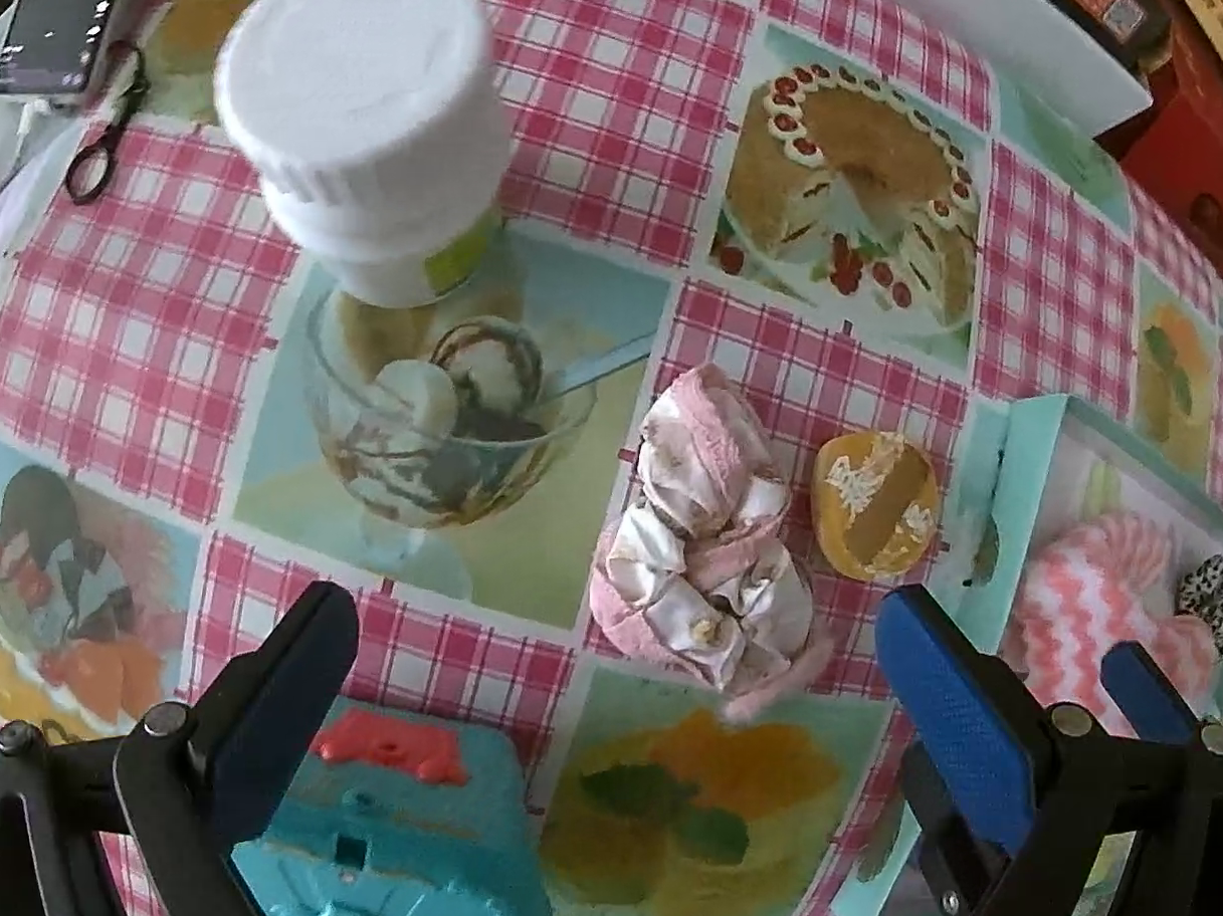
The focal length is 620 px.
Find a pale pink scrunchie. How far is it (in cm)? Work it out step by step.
Position in the image: (695, 582)
Opposite edges: (589, 581), (779, 528)
Size in the image = √((779 − 589)² + (581 − 528)²) = 197 px
True size ≈ 5.6 cm
Depth = focal length × true size / size in the image = 620 × 5.6 / 197 = 17.6 cm
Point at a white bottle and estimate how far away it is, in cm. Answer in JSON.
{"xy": [355, 91], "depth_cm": 8.4}
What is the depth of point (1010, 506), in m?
0.19
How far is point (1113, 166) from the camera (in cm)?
25.0
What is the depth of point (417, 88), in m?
0.09
